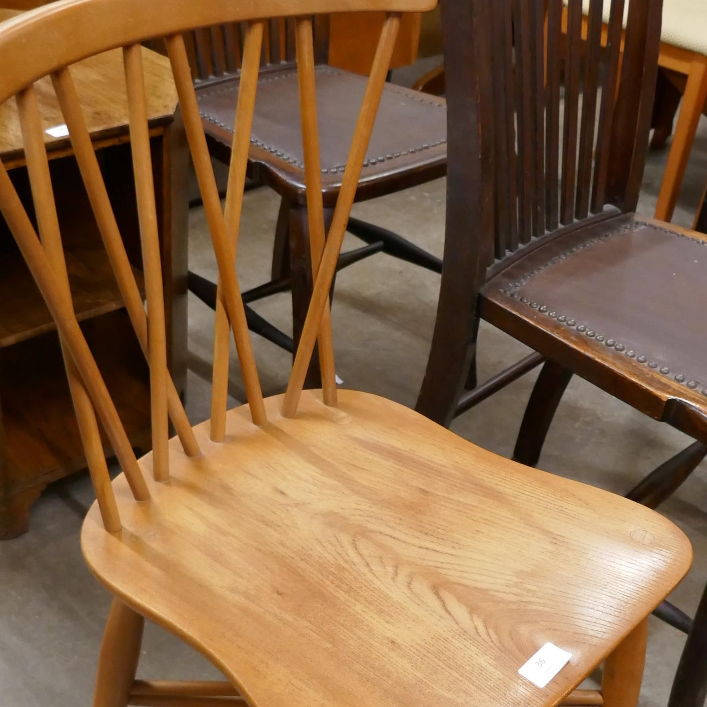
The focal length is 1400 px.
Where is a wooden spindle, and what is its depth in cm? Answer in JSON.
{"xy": [60, 271], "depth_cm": 98.4}
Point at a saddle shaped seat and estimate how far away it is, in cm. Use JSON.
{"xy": [385, 586], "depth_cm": 105.0}
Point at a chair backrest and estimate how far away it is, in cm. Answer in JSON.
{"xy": [123, 30], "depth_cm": 97.7}
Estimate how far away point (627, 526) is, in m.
1.098
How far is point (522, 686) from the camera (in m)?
0.975
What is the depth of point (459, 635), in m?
1.010
